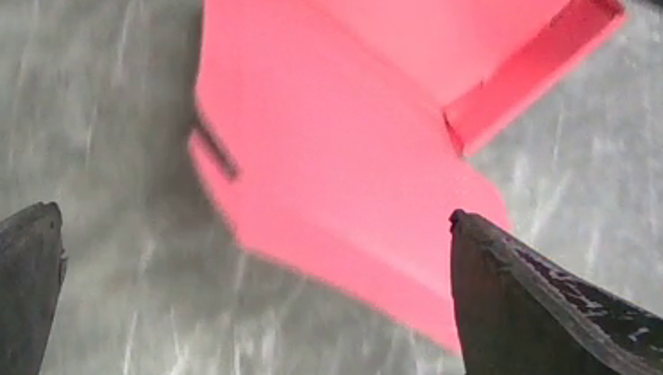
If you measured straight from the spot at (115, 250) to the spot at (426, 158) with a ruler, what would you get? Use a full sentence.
The vector from the spot at (115, 250) to the spot at (426, 158) has a length of 11.7 cm.
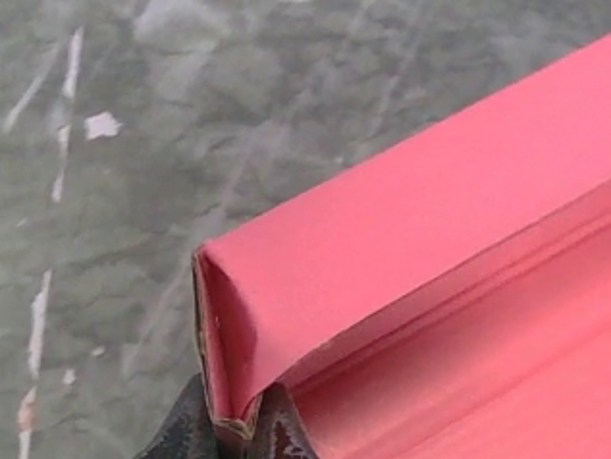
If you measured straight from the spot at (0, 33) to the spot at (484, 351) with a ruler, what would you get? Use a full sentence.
The vector from the spot at (0, 33) to the spot at (484, 351) has a length of 13.3 cm.
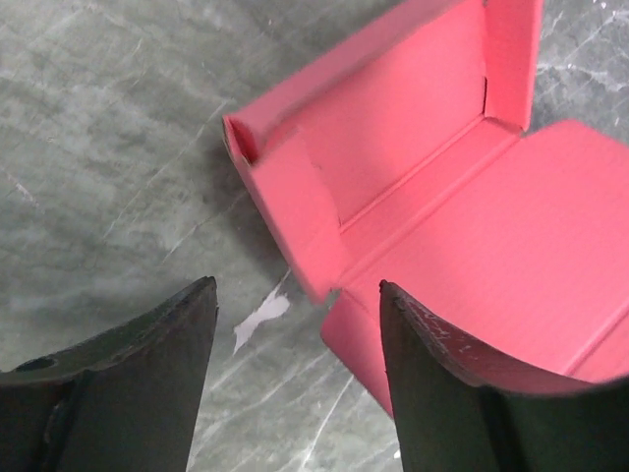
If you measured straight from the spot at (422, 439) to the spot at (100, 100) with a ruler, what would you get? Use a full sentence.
The vector from the spot at (422, 439) to the spot at (100, 100) has a length of 13.0 cm.
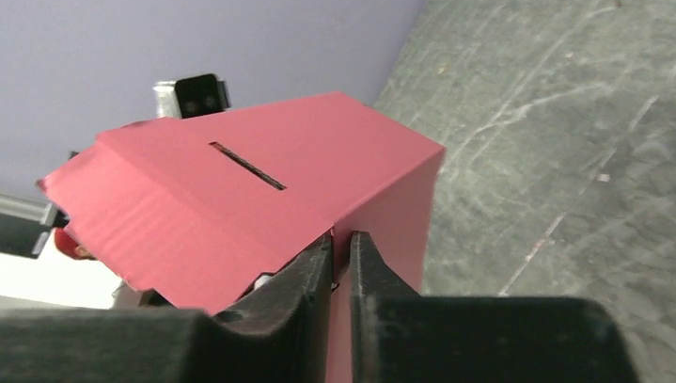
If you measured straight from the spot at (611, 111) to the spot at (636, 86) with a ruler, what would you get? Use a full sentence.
The vector from the spot at (611, 111) to the spot at (636, 86) has a length of 2.3 cm.
